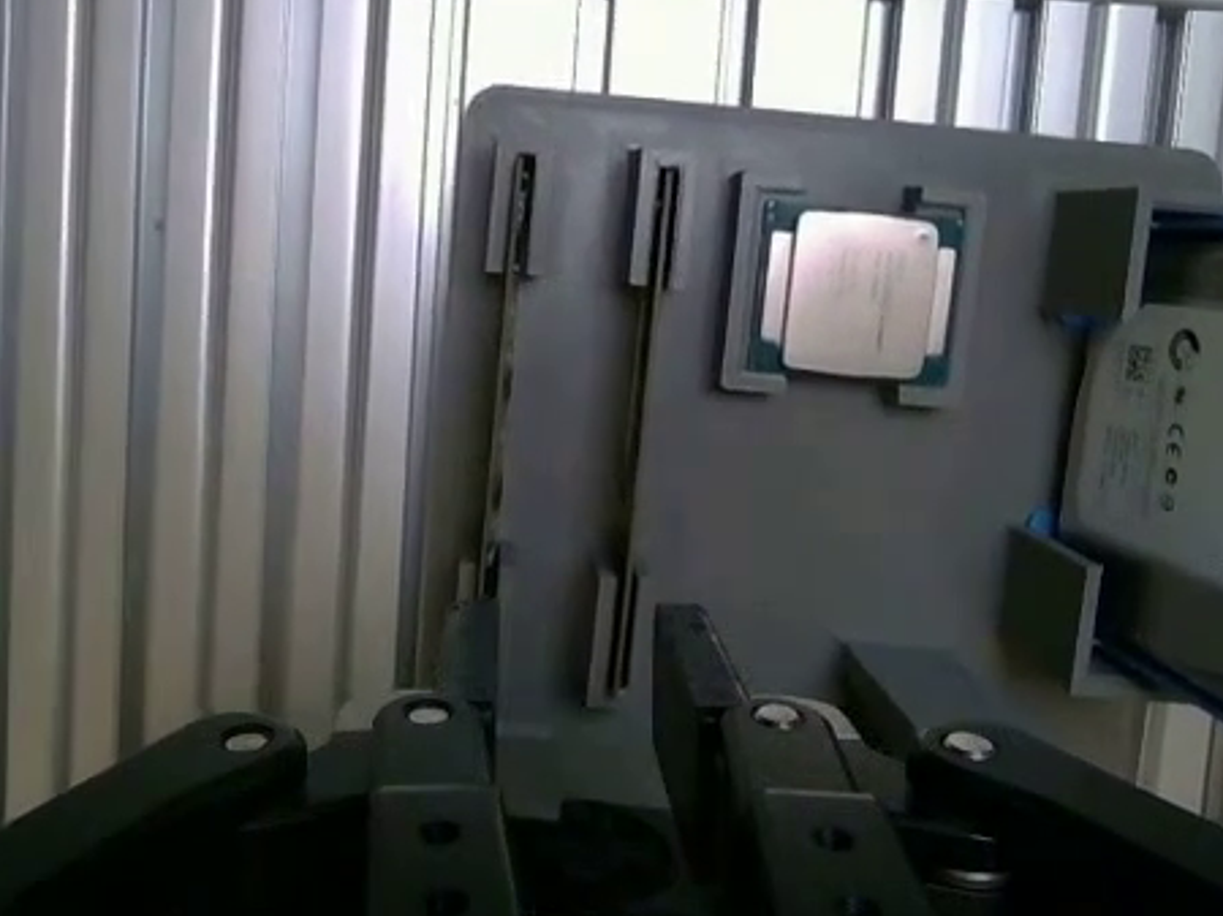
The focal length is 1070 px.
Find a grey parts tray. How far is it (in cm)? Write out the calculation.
Location: (827, 512)
Edges: (434, 405), (1059, 460)
Size in pixels = sqrt((1059 - 434)^2 + (460 - 405)^2) = 627 px
Real size ≈ 17.4 cm
Distance = focal length * real size / size in pixels = 1070 * 17.4 / 627 = 29.7 cm
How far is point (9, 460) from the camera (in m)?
0.303
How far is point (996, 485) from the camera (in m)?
0.295
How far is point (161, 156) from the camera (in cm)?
29.8
